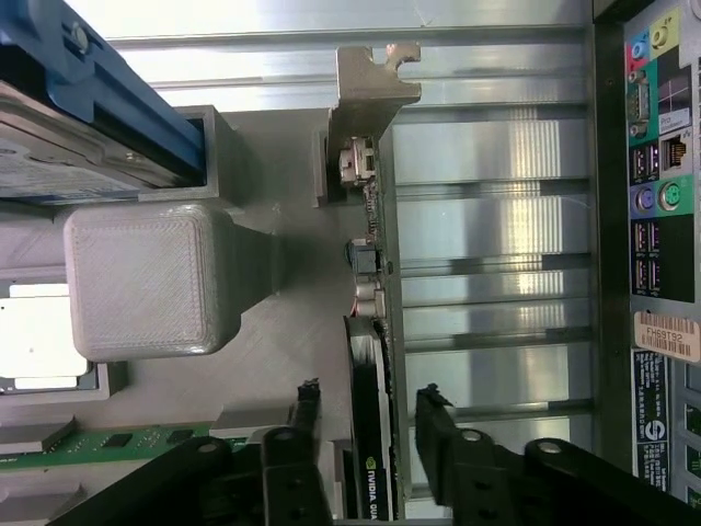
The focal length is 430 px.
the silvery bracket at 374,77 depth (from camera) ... 9.6 centimeters.
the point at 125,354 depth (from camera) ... 7.7 centimeters.
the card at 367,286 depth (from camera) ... 14.7 centimeters.
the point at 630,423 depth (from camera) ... 21.6 centimeters.
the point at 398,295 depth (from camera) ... 22.3 centimeters.
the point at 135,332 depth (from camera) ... 7.6 centimeters.
